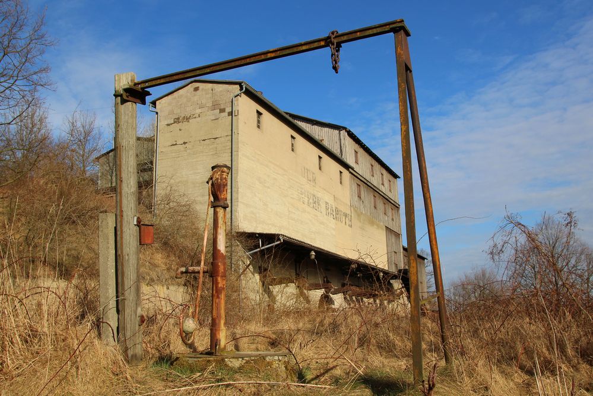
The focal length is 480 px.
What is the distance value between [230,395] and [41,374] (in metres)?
1.87

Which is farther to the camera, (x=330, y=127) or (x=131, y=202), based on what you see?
(x=330, y=127)

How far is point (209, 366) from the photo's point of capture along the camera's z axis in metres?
5.20

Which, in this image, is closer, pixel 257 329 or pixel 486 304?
pixel 486 304

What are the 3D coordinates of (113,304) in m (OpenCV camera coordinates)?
(-2.34, 1.37, 6.09)

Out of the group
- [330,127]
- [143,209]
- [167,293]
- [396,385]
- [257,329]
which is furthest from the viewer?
[330,127]

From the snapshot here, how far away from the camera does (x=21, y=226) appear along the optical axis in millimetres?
10836

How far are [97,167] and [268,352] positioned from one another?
783 inches

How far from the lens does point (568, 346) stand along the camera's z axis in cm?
542

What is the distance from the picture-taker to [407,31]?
546cm

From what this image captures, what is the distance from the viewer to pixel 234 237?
51.9 ft

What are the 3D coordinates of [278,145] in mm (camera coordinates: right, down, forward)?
(-770, -2283, 20594)

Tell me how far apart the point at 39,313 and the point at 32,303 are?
0.97ft

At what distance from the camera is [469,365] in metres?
5.38

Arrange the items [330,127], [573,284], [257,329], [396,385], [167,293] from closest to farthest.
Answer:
1. [396,385]
2. [573,284]
3. [257,329]
4. [167,293]
5. [330,127]

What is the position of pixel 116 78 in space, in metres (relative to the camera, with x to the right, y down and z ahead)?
(-2.60, -1.73, 6.87)

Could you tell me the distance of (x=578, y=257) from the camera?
6.26 meters

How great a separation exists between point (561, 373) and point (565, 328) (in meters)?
0.79

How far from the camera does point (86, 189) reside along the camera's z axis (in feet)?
46.5

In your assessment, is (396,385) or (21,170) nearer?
(396,385)

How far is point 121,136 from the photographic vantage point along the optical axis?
6617 millimetres

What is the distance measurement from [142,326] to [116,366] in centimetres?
91

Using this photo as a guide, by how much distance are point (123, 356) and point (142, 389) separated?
102 centimetres
